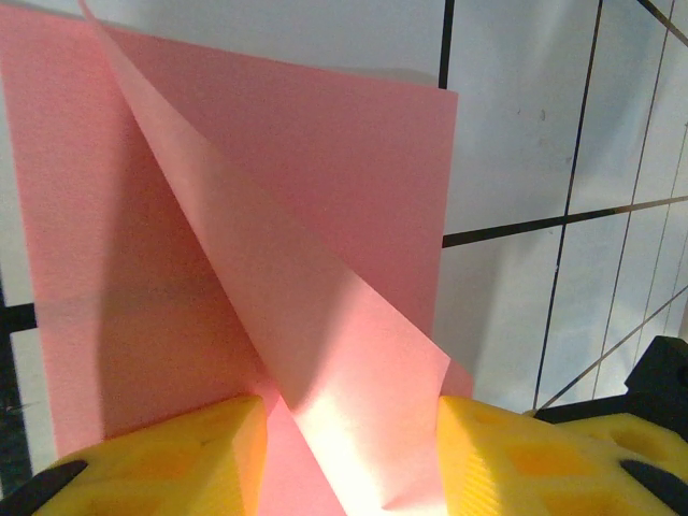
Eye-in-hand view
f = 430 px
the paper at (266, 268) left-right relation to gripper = left
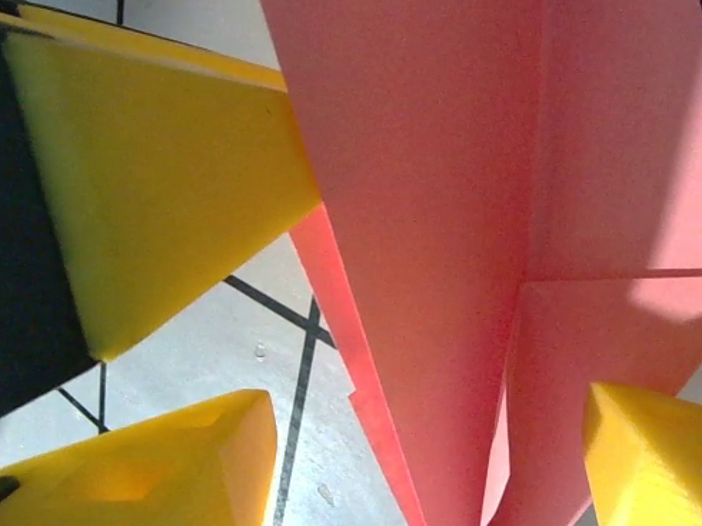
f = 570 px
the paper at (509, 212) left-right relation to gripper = right
